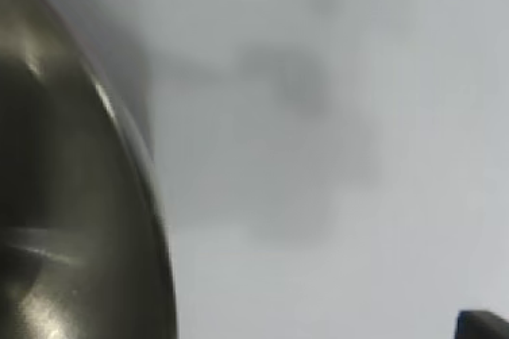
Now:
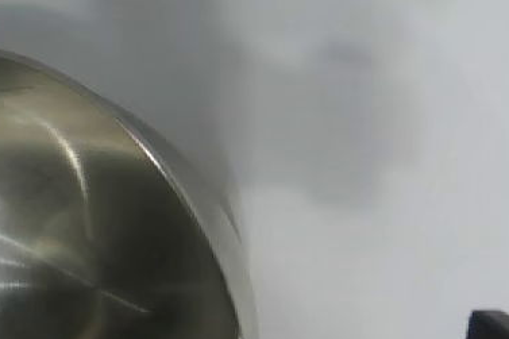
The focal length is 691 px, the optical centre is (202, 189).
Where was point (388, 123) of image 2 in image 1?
[144, 45]
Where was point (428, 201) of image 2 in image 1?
[188, 141]
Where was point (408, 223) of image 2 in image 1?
[165, 166]
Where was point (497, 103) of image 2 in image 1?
[265, 26]
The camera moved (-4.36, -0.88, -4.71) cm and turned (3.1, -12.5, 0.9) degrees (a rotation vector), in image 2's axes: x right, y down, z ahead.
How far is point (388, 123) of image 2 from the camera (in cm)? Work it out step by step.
In image 1: (144, 45)
Lens distortion: small
Without the rotation = (144, 45) rotated by (-3.1, 12.5, -0.9) degrees = (293, 83)
Parallax in x = 293 − 388 = -95 px
Pixels from centre = 293 − 202 = 91 px
Depth = (focal length × move right − pixels from centre × move ahead) / parallax = (691 × (-4.36) − 91 × (-4.71)) / (-95) = (-3012.76 − (-428.61)) / (-95) = -2584.15 / (-95) = 27.2 cm
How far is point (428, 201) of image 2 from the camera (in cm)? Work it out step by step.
In image 1: (188, 141)
Lens distortion: small
Without the rotation = (188, 141) rotated by (-3.1, 12.5, -0.9) degrees = (340, 177)
Parallax in x = 340 − 428 = -88 px
Pixels from centre = 340 − 202 = 138 px
Depth = (focal length × move right − pixels from centre × move ahead) / parallax = (691 × (-4.36) − 138 × (-4.71)) / (-88) = (-3012.76 − (-649.98)) / (-88) = -2362.78 / (-88) = 26.8 cm
